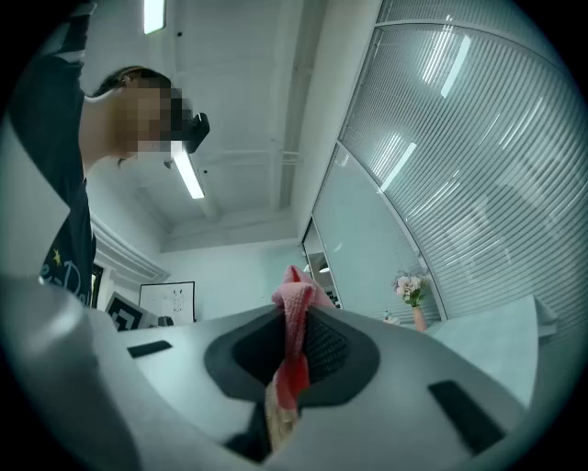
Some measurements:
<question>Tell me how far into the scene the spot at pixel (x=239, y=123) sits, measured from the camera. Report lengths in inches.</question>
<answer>66.7</answer>
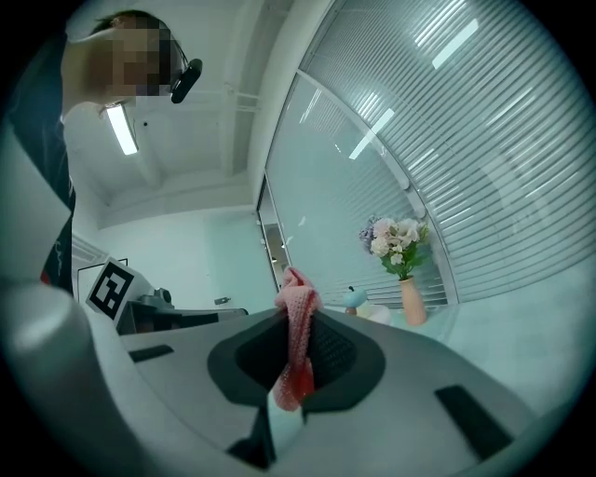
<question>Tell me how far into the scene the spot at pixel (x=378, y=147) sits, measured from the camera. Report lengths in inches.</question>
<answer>15.8</answer>
